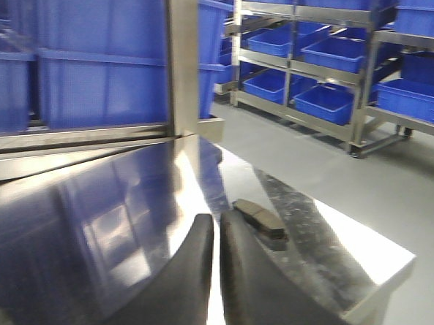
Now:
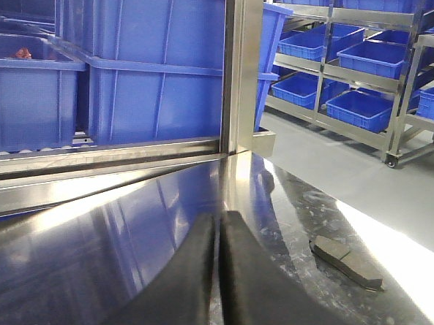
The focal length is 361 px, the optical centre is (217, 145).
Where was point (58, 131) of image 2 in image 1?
[11, 116]
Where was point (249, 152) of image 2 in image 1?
[195, 135]
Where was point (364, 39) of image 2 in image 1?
[328, 36]
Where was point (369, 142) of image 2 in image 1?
[335, 134]
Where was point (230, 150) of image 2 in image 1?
[177, 133]
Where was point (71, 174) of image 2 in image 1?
[23, 154]
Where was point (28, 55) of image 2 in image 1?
out of view
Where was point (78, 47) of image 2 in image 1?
[30, 40]
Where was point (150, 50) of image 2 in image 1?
[96, 41]
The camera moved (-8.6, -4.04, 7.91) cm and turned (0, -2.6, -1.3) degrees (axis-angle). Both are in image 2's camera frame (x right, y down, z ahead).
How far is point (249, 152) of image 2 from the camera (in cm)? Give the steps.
In image 1: (195, 135)
Lens distortion: small
Corrected for the turn = (195, 135) rotated by (0, 2.6, 1.3) degrees = (212, 135)
Disparity in x = 212 - 249 = -37 px
Pixels from centre = 212 - 217 = -5 px
Depth = (focal length * move right - pixels from centre * move ahead) / disparity = (361 * (-8.6) - (-5) * 7.91) / (-37) = (-3104.6 - (-39.55)) / (-37) = -3065.05 / (-37) = 82.8 cm
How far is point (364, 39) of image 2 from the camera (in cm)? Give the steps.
In image 1: (328, 36)
Lens distortion: small
Corrected for the turn = (328, 36) rotated by (0, 2.6, 1.3) degrees = (349, 37)
Disparity in x = 349 - 364 = -15 px
Pixels from centre = 349 - 217 = 132 px
Depth = (focal length * move right - pixels from centre * move ahead) / disparity = (361 * (-8.6) - 132 * 7.91) / (-15) = (-3104.6 - 1044.12) / (-15) = -4148.72 / (-15) = 276.6 cm
